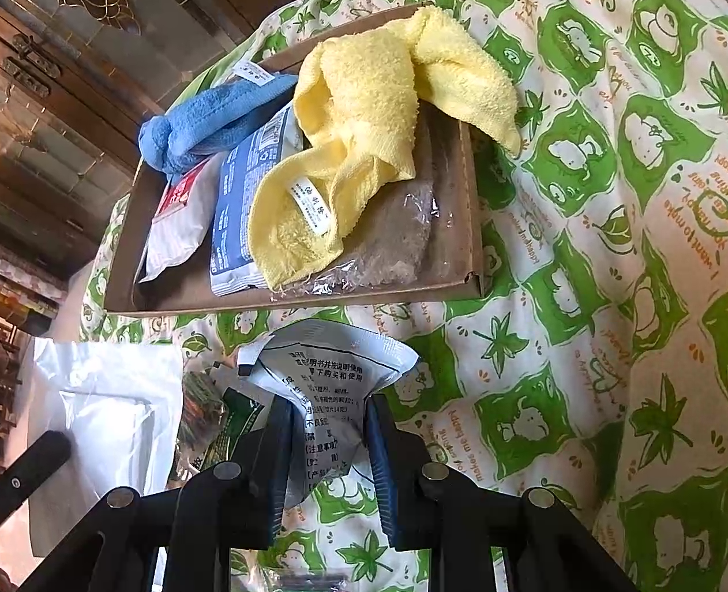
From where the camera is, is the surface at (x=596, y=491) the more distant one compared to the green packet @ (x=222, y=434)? no
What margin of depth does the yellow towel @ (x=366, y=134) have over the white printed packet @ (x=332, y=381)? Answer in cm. 4.3 centimetres
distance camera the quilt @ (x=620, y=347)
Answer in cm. 11.4 centimetres
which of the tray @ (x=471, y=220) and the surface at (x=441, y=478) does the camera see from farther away the tray @ (x=471, y=220)
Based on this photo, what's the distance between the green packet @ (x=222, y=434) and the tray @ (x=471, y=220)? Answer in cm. 17.0 centimetres
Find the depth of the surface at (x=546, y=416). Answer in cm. 13.0 centimetres
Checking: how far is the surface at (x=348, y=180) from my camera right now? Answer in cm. 16.4 centimetres
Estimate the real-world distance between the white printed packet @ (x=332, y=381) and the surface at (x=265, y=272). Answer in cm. 8.2 centimetres
